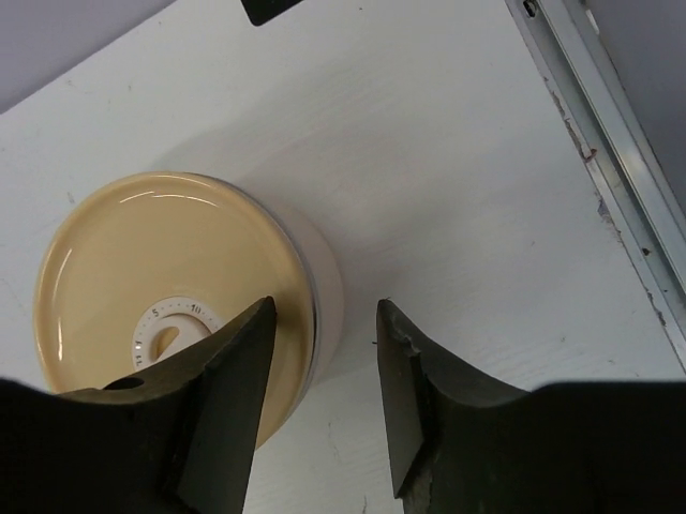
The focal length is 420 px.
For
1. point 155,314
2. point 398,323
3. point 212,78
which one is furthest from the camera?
point 212,78

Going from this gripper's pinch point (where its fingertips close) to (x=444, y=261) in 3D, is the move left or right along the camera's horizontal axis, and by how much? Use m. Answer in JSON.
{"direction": "right", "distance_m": 0.056}

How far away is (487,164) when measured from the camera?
0.656ft

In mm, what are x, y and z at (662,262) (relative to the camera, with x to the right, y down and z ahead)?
(149, 0, 193)

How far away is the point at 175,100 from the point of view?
22.9 centimetres

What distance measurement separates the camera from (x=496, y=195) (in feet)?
0.655

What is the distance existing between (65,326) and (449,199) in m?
0.176

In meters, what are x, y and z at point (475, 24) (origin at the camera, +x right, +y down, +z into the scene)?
(0.063, -0.114, 0.198)

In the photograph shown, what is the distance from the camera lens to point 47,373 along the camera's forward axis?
0.544 feet

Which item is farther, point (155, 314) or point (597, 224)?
point (597, 224)

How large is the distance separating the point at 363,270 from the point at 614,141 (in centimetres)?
13.4

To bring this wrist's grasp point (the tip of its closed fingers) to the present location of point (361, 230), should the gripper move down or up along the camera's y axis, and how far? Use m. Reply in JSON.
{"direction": "up", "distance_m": 0.033}

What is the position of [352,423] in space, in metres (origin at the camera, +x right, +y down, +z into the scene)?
(0.005, 0.083, 0.218)

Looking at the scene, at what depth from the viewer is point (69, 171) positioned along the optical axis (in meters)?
0.244

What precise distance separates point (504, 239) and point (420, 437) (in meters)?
0.147

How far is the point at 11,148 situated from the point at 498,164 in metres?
0.280

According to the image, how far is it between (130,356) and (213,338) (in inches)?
3.03

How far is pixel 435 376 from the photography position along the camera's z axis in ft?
0.265

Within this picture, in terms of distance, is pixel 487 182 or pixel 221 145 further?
pixel 221 145

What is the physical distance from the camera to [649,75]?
0.190 meters

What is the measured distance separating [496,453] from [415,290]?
0.163 meters

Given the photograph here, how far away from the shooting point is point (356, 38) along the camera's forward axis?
8.24 inches

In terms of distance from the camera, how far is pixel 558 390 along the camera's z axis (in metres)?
0.034

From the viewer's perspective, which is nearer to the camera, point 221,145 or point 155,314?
point 155,314

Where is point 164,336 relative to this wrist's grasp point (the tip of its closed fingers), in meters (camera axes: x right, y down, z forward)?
(-0.061, 0.011, 0.008)

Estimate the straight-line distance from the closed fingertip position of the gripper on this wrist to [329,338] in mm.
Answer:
66

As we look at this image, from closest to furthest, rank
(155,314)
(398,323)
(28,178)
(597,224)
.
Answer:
(398,323)
(155,314)
(597,224)
(28,178)
